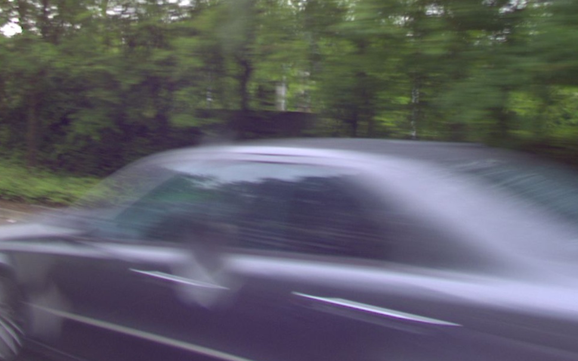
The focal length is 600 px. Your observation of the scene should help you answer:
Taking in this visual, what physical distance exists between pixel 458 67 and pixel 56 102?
8.81 metres

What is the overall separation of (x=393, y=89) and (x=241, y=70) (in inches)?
130

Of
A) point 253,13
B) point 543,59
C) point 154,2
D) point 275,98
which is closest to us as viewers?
point 543,59

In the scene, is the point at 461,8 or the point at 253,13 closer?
the point at 461,8

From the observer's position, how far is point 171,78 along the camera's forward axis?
11162 mm

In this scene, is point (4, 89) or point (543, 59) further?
point (4, 89)

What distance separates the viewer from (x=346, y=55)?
8.05 meters

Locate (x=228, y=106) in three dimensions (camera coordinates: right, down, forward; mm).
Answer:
(-1141, -1331, 11037)

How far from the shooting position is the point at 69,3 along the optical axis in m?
11.2

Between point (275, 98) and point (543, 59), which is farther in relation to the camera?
point (275, 98)

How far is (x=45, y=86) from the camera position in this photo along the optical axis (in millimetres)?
10580

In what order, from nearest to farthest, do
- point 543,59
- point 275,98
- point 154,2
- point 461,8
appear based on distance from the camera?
point 543,59, point 461,8, point 154,2, point 275,98

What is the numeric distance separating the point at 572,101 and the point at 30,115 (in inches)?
440

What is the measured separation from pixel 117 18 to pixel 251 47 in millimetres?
3840

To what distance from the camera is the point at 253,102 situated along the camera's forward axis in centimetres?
1131

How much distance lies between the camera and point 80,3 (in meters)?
11.3

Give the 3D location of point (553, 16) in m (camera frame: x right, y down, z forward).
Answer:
(2.83, -1.76, 6.96)

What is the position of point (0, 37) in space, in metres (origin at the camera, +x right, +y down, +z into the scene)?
(-4.73, -2.27, 9.04)

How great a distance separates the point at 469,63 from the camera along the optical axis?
713 centimetres

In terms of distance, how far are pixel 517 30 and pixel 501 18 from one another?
0.28m

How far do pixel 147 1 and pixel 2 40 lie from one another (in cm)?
338

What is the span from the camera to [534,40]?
6974 millimetres

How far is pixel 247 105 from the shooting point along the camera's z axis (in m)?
10.8
